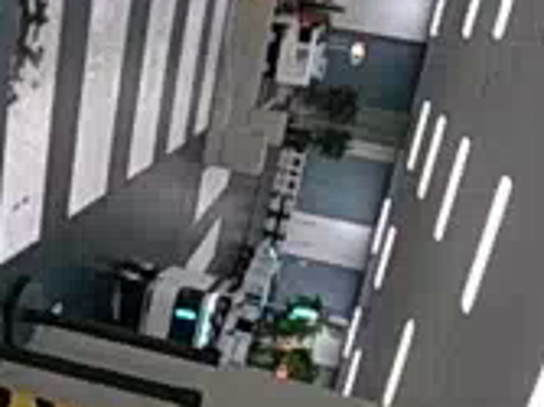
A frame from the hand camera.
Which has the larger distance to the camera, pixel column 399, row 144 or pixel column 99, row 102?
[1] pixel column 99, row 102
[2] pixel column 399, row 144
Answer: 2
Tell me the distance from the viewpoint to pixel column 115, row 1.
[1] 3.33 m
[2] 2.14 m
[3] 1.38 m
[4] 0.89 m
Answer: 1
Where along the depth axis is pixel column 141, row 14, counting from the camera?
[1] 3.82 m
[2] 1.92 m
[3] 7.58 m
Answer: 1
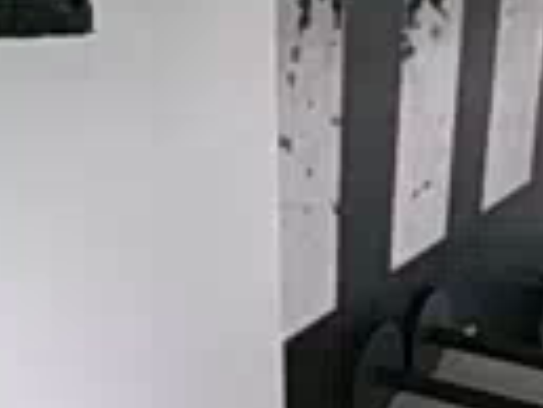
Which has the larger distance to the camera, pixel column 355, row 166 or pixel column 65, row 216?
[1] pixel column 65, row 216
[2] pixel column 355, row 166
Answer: 2
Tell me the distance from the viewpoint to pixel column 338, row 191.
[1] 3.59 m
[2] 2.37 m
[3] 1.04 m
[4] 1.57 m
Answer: 2
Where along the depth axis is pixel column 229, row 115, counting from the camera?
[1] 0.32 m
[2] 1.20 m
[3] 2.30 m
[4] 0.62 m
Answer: 4
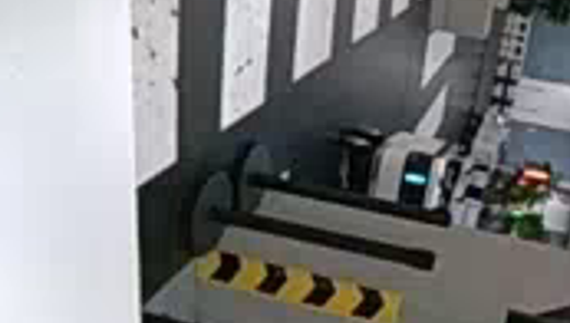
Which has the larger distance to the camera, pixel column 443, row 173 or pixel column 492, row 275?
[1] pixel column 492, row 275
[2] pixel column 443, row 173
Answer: 2
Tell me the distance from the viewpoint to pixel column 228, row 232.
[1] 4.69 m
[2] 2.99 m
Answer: 2
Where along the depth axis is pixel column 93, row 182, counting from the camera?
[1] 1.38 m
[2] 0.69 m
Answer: 2
